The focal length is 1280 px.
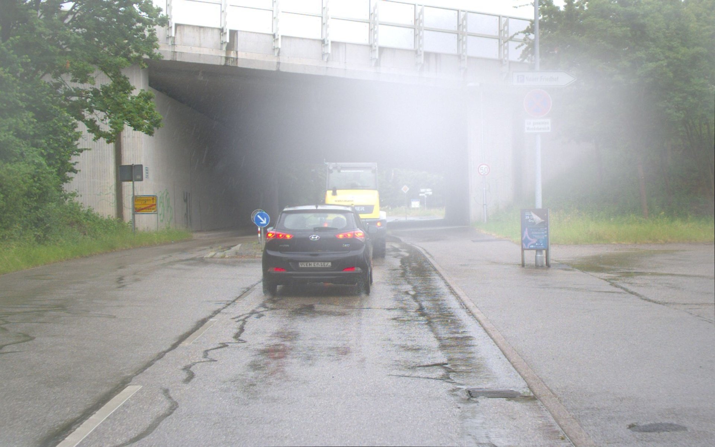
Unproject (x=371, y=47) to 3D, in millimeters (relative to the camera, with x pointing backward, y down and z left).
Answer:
(-58280, -7790, -720)

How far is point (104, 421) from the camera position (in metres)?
8.69

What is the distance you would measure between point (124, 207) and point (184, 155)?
7.90m

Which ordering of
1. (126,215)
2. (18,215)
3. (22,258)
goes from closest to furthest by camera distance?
(22,258), (18,215), (126,215)

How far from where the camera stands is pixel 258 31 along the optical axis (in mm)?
55528

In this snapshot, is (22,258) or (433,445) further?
(22,258)

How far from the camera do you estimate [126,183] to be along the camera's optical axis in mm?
53062

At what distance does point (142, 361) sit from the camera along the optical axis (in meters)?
12.2

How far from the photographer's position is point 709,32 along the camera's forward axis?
4976cm

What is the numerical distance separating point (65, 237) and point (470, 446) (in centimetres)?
3035

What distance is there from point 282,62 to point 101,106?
14.3 m

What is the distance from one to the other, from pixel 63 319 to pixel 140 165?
102ft

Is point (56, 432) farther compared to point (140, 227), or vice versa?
point (140, 227)

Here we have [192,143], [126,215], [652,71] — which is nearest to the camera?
[652,71]

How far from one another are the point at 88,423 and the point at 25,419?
546mm

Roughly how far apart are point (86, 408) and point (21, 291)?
12.3 meters

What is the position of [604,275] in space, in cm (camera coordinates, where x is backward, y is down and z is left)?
(-2483, 108, -485)

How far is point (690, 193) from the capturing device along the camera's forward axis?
5845cm

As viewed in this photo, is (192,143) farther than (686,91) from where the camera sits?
Yes

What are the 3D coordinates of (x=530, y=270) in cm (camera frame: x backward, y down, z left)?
(-2753, 110, -378)

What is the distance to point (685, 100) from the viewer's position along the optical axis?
45.9 m

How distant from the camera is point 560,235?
42.1 m

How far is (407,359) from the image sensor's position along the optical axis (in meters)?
12.4
